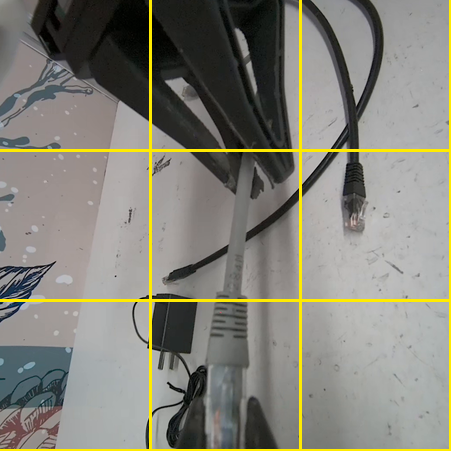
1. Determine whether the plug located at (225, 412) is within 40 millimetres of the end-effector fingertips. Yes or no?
Yes
